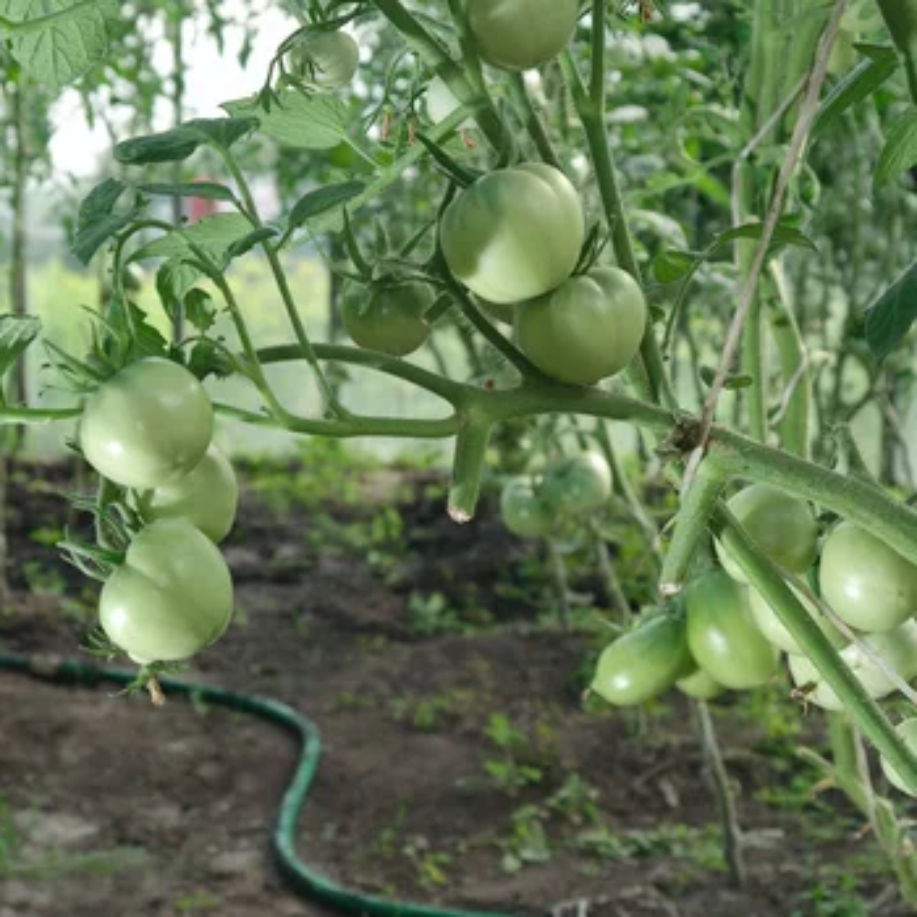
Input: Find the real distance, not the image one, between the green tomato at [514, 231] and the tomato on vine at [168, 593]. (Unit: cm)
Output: About 19.9 centimetres
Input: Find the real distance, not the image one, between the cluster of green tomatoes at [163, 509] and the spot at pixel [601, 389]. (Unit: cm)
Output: About 18.8 centimetres
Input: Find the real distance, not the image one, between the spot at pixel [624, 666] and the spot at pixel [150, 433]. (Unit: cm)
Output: About 37.0 centimetres
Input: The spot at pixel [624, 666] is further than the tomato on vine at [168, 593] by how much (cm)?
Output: About 24.3 centimetres
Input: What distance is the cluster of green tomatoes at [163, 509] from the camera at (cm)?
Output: About 103.1 centimetres
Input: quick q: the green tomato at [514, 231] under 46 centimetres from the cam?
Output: No
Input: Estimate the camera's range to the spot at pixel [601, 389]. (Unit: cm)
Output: About 103.2 centimetres
